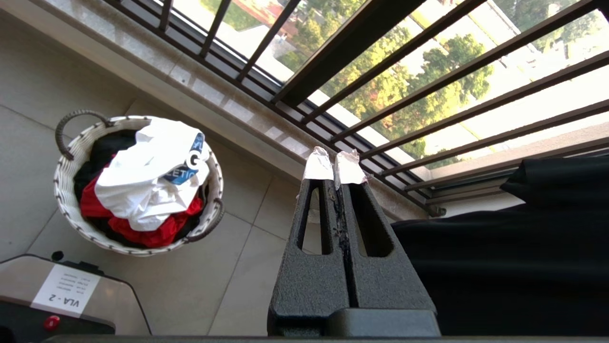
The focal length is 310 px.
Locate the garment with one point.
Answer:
(152,176)

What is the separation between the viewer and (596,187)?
0.369 metres

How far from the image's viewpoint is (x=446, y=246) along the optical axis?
524 millimetres

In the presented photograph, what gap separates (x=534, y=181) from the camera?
1.339ft

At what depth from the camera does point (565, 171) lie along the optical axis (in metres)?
0.384

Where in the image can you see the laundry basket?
[64,191]
